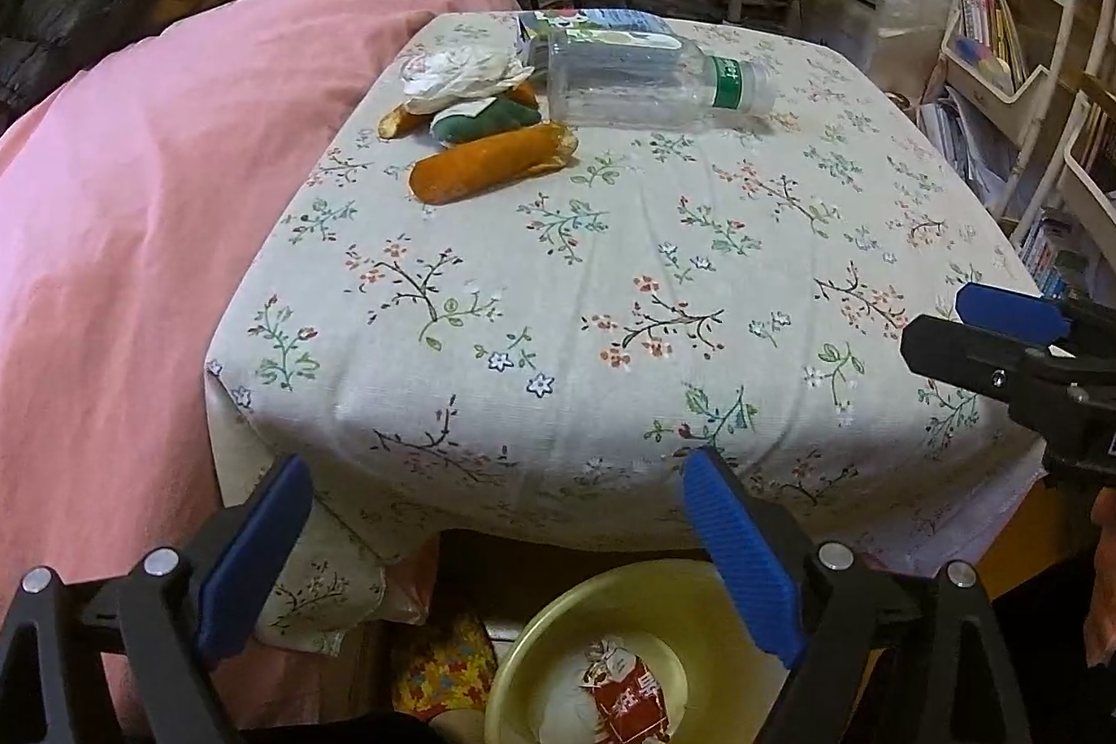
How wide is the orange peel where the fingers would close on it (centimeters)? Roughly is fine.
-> 3 centimeters
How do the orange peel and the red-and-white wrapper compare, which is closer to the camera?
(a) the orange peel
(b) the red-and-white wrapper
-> a
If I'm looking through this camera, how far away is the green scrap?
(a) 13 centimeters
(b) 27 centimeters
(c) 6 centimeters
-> b
